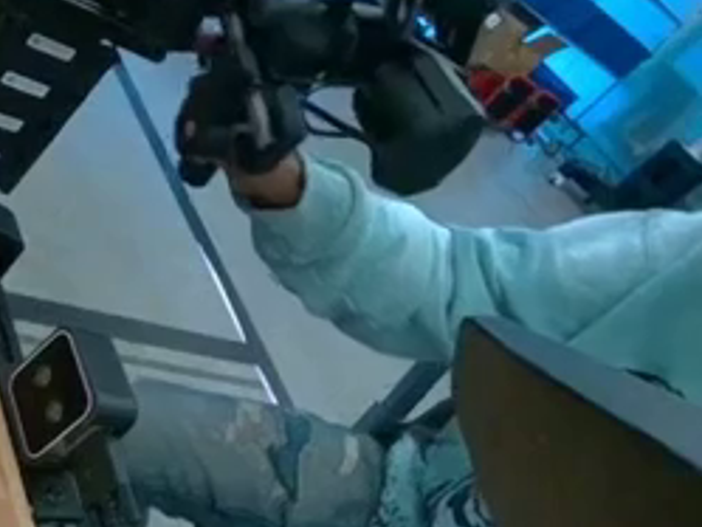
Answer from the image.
Operator: please estimate depth for the person at (596, 308)
Give it in feet.
Robot: 2.3
Operator: What's the z-distance of the point at (111, 283) from the camera, in feet?
Robot: 6.8
Operator: Distance from camera: which is greater, the point at (678, 412) or the point at (243, 317)?
Robot: point at (243, 317)
Operator: Find the depth of the point at (153, 246). Give it in feet.
Robot: 7.7
Operator: What distance separates the point at (153, 9) from the camera, in feet?
Robot: 2.5
Operator: As seen in the photo, which lies farther from the camera: the point at (553, 162) or the point at (345, 401)?
Robot: point at (553, 162)
Operator: So how far is the point at (153, 9) from the person at (596, 308), in feet?
Robot: 1.4
